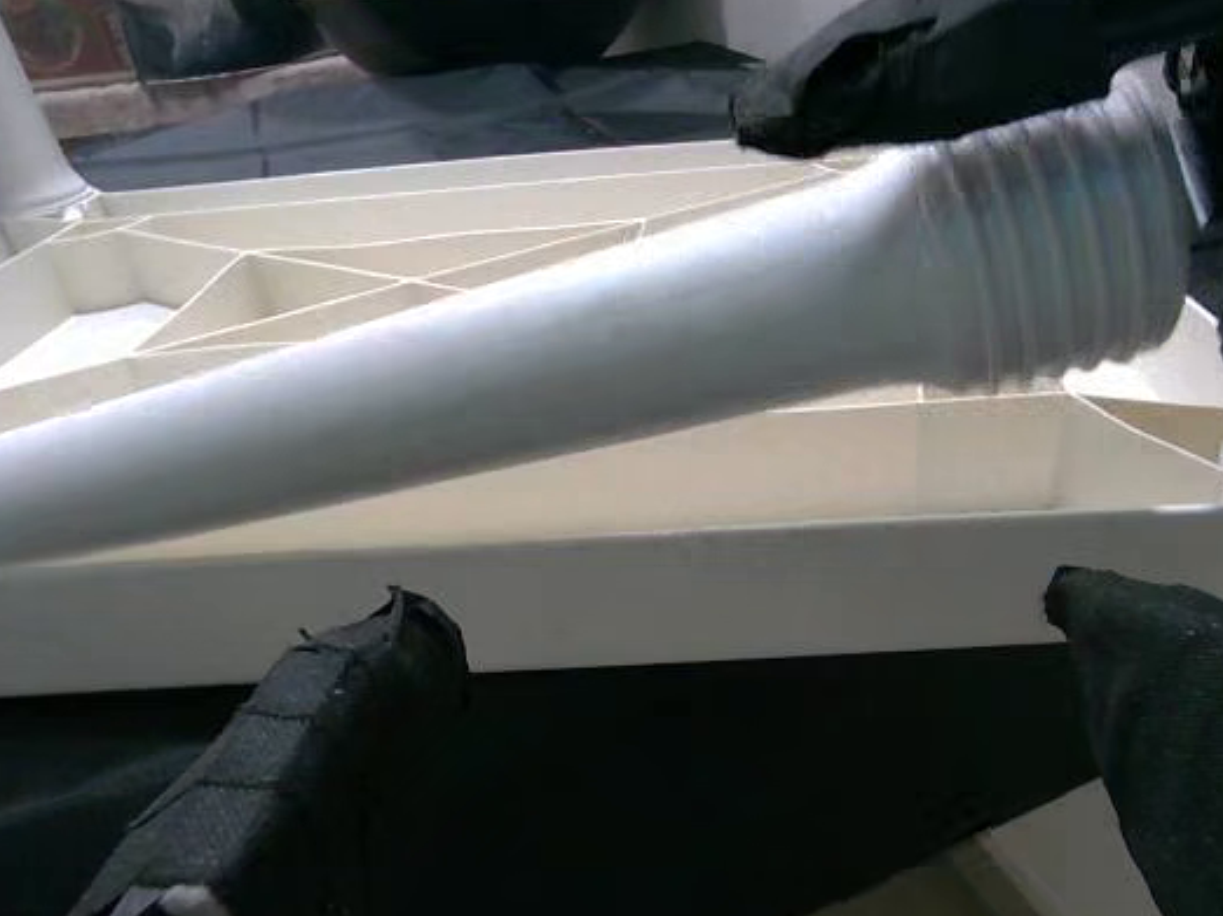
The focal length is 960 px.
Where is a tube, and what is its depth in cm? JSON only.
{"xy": [1010, 254], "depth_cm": 13.3}
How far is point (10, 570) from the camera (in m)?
0.174
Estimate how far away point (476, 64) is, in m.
0.901
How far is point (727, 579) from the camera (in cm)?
15.3
